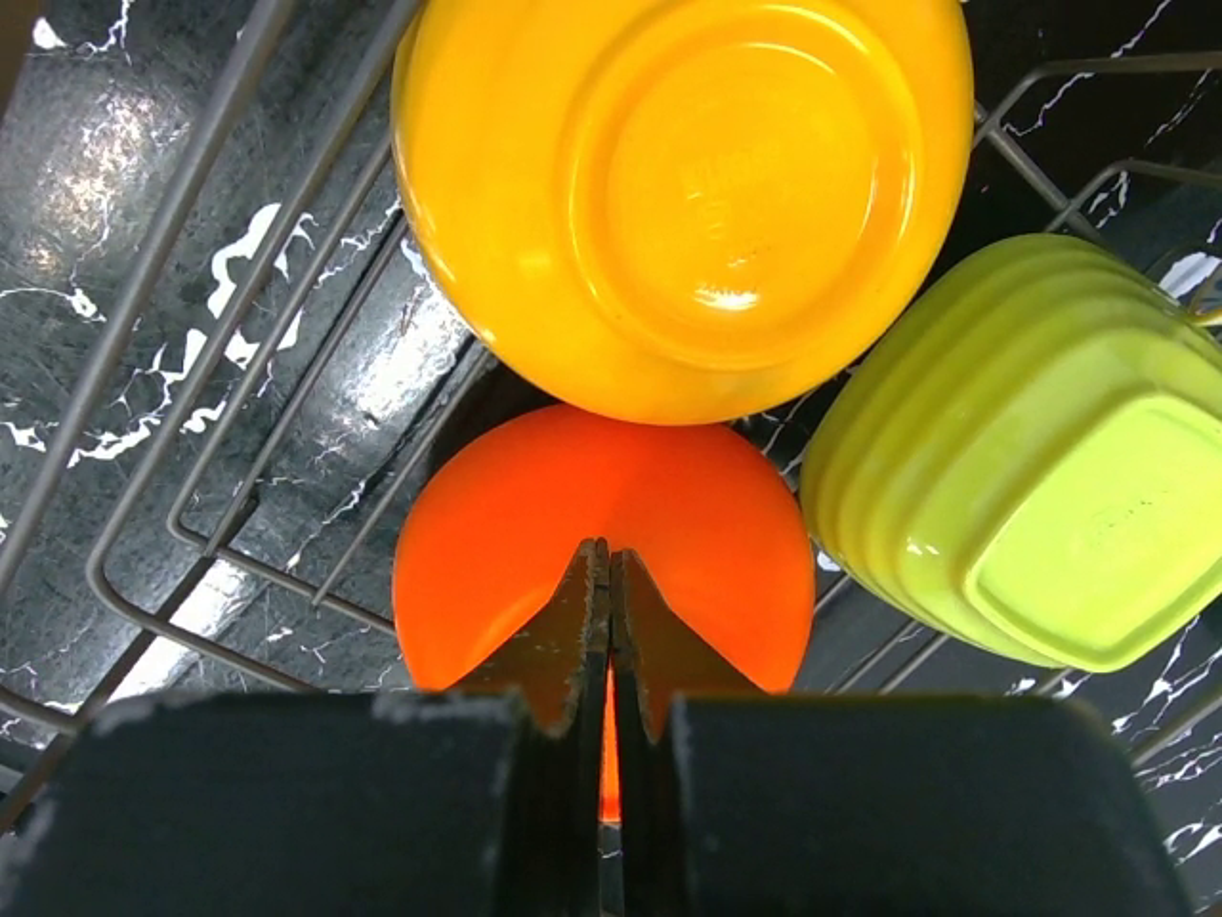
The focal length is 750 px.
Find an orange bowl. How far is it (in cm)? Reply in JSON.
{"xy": [690, 497], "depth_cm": 16.6}
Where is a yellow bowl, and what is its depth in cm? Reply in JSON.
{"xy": [680, 205], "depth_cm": 11.0}
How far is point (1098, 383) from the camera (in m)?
0.149
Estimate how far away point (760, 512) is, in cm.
17.5
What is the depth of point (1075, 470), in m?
0.151
